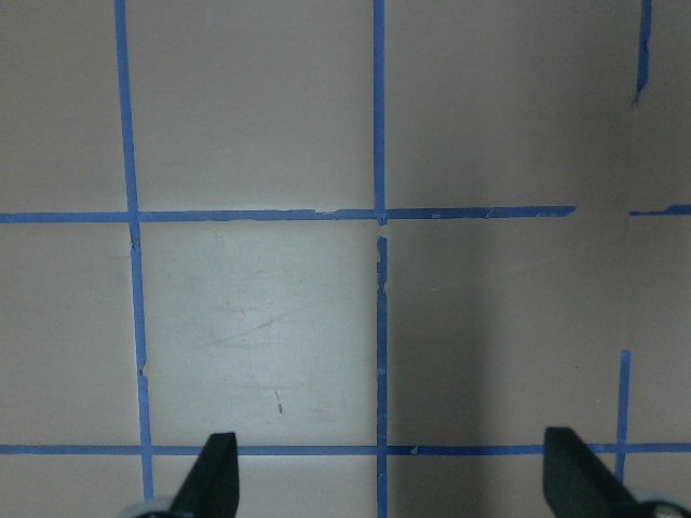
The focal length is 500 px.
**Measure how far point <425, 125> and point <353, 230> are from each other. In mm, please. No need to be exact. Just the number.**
120

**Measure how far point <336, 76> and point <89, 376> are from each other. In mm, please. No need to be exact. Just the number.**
385

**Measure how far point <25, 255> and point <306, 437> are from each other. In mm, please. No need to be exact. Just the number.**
333

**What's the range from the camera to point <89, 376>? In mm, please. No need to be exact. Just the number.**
506

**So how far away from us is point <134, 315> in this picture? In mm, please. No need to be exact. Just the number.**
498

